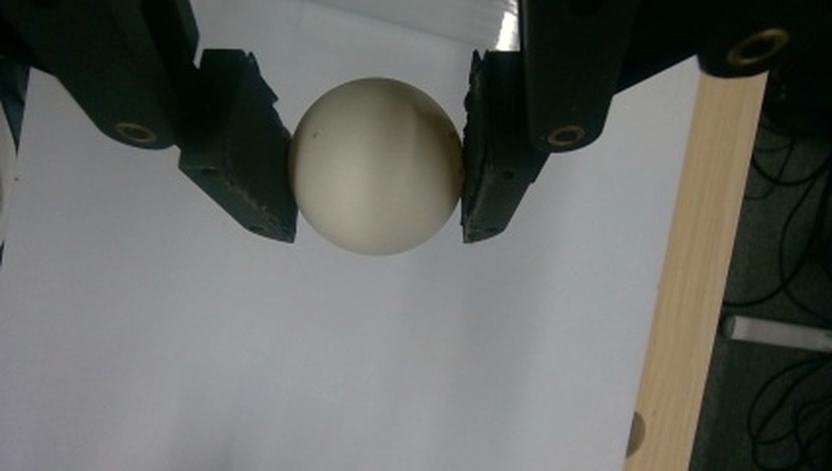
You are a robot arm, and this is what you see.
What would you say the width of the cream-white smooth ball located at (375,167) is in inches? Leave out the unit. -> 1.4
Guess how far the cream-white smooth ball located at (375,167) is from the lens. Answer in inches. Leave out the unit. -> 3.0
